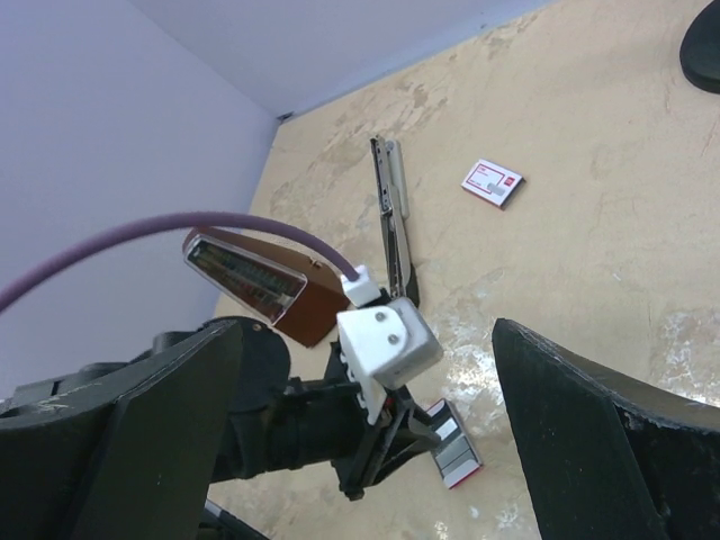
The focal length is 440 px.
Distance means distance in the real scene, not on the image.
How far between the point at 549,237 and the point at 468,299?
10.1 cm

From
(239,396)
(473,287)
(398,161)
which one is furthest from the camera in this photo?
(398,161)

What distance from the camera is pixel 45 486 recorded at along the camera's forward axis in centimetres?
6.3

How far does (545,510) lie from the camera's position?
10.5 cm

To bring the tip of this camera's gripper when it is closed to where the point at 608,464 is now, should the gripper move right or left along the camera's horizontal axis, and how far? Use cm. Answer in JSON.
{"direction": "right", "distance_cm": 4.3}

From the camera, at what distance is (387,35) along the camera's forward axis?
2.326 feet

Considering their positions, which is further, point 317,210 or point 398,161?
point 317,210

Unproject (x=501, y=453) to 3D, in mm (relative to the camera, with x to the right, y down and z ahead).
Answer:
(115, 154, 384)

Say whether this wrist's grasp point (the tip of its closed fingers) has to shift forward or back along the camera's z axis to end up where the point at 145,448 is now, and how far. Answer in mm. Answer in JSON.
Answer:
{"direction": "back", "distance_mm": 60}

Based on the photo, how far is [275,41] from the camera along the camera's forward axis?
78.2cm

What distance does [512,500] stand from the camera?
0.36m

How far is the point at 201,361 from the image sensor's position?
118 millimetres

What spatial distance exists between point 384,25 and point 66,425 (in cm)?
75.7

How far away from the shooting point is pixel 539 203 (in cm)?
45.2

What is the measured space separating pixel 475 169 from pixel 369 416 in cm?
33.9

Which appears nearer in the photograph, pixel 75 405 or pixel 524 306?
pixel 75 405

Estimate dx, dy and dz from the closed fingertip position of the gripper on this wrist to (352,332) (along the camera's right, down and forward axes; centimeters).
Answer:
(-0.8, 1.5, 11.4)

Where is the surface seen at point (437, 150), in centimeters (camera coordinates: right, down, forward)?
(9.0, -16.8, 58.5)

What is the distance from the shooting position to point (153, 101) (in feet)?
2.63

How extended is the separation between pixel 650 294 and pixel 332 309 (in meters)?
0.35

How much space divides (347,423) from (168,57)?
2.688 feet

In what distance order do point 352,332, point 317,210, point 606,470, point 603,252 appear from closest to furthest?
1. point 606,470
2. point 352,332
3. point 603,252
4. point 317,210

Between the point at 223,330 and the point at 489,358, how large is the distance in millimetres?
337

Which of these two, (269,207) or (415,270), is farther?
(269,207)

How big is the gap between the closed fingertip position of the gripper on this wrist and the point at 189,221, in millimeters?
92

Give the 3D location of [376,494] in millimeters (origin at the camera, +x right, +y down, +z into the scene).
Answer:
(8, 223, 451)

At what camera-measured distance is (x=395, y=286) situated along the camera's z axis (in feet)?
1.66
